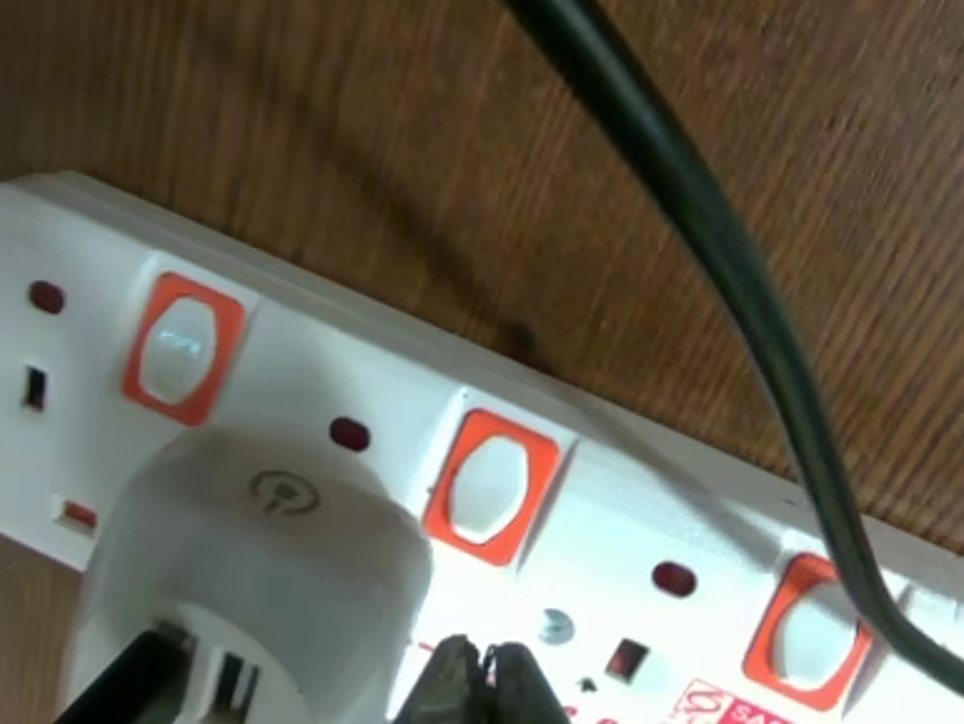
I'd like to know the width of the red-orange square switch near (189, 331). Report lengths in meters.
0.016 metres
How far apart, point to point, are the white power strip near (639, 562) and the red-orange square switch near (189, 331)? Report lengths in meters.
0.079 metres
